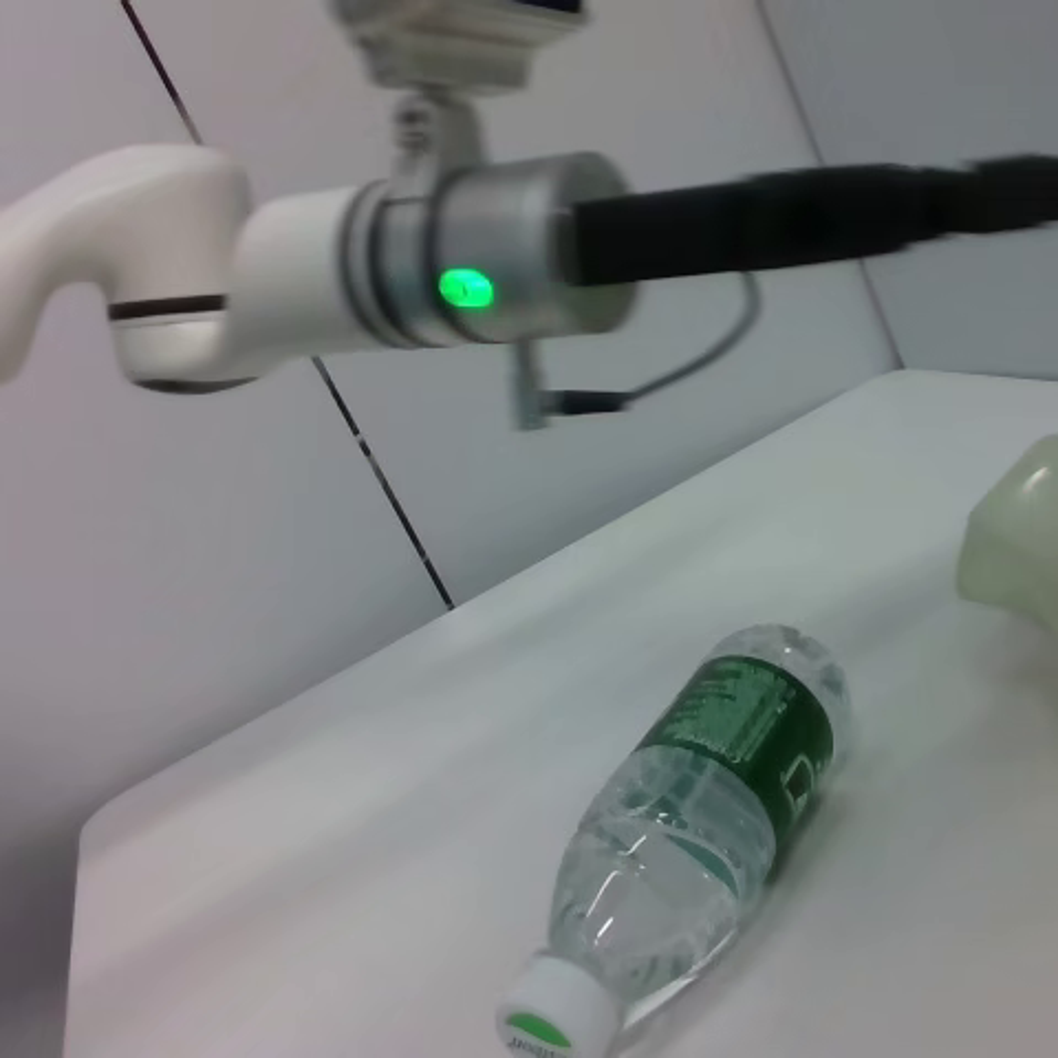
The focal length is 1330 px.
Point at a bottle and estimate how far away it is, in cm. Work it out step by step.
Pixel: (668, 860)
Edges: (594, 804), (756, 901)
Span in pixels = sqrt((756 - 594)^2 + (901 - 804)^2) = 189 px
Actual span: about 6.0 cm
Distance = focal length * actual span / span in pixels = 1330 * 6.0 / 189 = 42.2 cm
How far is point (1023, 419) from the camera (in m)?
0.753
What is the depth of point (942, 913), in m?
0.400
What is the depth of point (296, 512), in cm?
84.5
